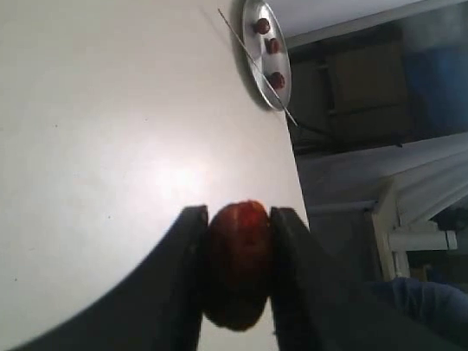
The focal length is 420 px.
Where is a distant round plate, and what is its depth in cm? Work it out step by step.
Pixel: (265, 66)
Endpoints: (245, 1), (287, 106)
Size in the image = √((287 - 245)² + (106 - 1)²) = 113 px
Real size ≈ 20.3 cm
Distance from the camera = focal length · real size / size in the image = 420 · 20.3 / 113 = 75.5 cm
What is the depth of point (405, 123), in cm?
320.2
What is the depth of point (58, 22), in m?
0.337
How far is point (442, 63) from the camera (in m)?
3.052
